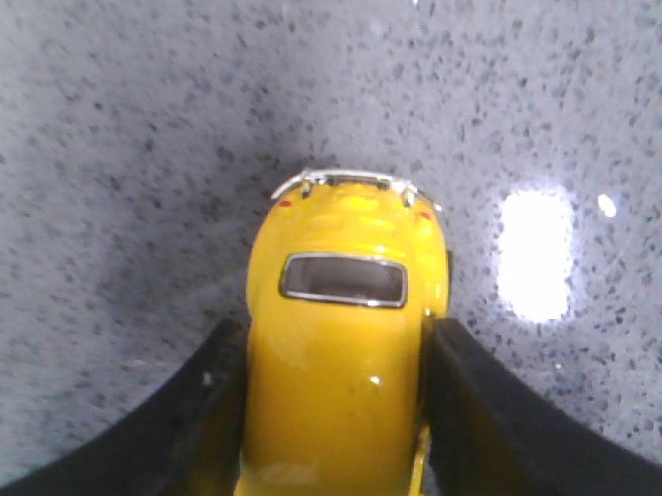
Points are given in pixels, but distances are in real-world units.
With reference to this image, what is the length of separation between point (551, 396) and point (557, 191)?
2.11 inches

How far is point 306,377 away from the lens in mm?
109

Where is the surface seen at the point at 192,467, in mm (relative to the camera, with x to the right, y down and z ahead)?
(-19, 30, 78)

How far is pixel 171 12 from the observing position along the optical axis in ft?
0.504

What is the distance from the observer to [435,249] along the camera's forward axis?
0.126 metres

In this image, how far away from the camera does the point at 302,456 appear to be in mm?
109

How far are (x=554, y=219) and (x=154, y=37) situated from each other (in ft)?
0.386

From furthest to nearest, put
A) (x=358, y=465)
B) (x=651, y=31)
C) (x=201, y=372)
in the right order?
(x=651, y=31)
(x=358, y=465)
(x=201, y=372)

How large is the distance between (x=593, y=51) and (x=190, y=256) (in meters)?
0.119

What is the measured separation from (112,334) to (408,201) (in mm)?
91

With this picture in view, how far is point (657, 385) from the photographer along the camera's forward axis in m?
0.147

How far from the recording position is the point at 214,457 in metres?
0.091

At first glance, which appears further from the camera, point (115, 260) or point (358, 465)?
point (115, 260)

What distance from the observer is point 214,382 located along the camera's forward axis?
3.54 inches

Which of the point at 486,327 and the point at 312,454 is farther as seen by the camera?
the point at 486,327

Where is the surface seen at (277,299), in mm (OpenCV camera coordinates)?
(-11, 10, 114)

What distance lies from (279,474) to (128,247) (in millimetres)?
80

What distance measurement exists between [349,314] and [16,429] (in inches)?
4.47

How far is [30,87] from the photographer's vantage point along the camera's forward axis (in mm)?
159

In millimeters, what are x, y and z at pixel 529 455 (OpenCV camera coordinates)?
(26, 27, 75)

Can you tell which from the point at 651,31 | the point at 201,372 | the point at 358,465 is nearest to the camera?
the point at 201,372

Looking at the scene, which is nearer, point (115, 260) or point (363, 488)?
point (363, 488)

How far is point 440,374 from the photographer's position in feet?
0.363
